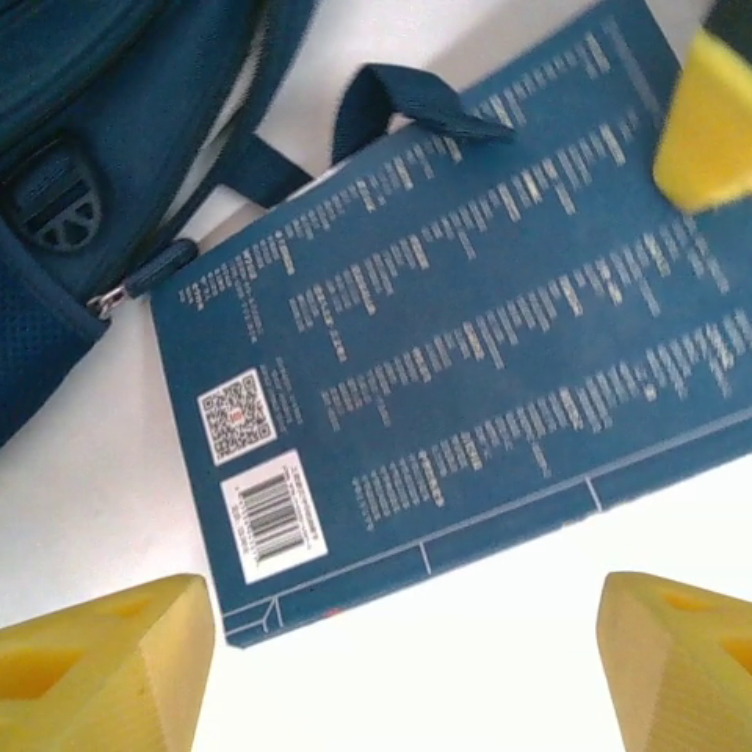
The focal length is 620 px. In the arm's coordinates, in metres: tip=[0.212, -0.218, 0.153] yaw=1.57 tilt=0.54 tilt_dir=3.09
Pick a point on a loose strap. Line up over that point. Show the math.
Loose strap: at (411, 102)
Spot straight below the gripper: (397, 521)
Gap right in the image ~ 0.006 m
Gap up in the image ~ 0.119 m
Image right, in the arm's axes = (cos(yaw), sin(yaw)) = (cos(1.57), sin(1.57)) = (0.001, 1.000)
Image up, in the arm's axes = (-sin(yaw), cos(yaw)) = (-1.000, 0.001)
Move = gap right * image right + gap up * image up = 0.006 * (0.001, 1.000) + 0.119 * (-1.000, 0.001) = (-0.119, 0.006) m
New position = tip + move = (0.212, -0.218) + (-0.119, 0.006) = (0.093, -0.212) m
Distance to move = sqrt((-0.119)**2 + 0.006**2) = 0.119 m
Already lined up (within 0.02 m)? 0.119 >= 0.02, so no
